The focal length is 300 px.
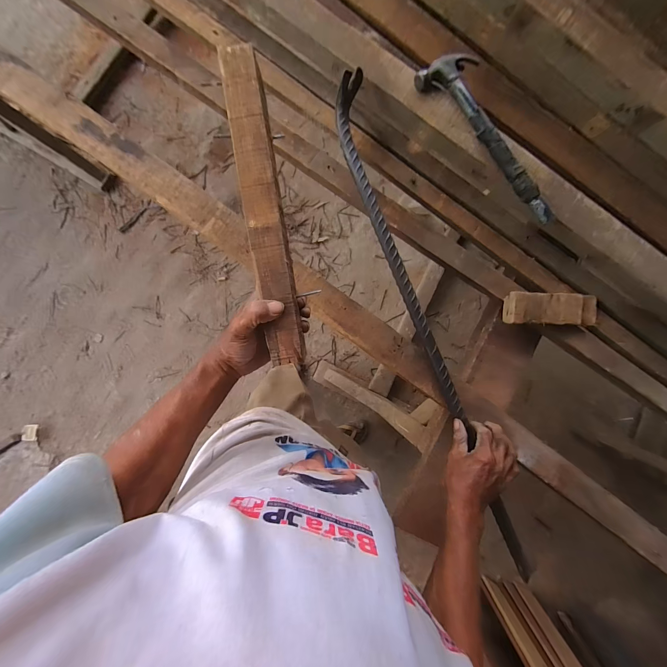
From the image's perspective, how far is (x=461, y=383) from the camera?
582mm

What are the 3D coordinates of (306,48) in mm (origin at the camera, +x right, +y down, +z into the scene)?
(-48, -511, 535)

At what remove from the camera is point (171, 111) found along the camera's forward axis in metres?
1.27

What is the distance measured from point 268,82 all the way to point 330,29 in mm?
135

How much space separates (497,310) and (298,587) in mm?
627

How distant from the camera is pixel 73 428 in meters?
1.24

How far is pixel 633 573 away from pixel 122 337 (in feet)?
7.71

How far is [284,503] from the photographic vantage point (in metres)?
0.25

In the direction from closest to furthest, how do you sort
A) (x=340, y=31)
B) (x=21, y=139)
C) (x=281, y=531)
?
(x=281, y=531) < (x=340, y=31) < (x=21, y=139)

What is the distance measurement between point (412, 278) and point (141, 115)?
1.35 metres

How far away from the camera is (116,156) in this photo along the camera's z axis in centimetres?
50.6

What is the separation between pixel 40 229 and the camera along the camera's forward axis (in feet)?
4.02

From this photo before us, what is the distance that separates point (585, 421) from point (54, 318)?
2.48 m

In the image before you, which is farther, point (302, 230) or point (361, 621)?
point (302, 230)

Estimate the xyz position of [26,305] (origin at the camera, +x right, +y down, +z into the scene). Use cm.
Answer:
(-124.3, -11.5, 121.1)

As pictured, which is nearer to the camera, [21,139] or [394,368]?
[394,368]

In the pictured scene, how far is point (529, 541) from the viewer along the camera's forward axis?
4.833ft

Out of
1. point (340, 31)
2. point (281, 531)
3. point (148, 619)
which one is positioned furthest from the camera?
point (340, 31)

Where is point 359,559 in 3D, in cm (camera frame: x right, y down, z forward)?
(1.8, 16.2, 21.4)

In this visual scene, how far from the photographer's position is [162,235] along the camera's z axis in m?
1.27

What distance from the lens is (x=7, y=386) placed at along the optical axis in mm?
1216

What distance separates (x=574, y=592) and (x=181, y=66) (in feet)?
7.88

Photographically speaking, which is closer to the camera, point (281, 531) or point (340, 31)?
point (281, 531)
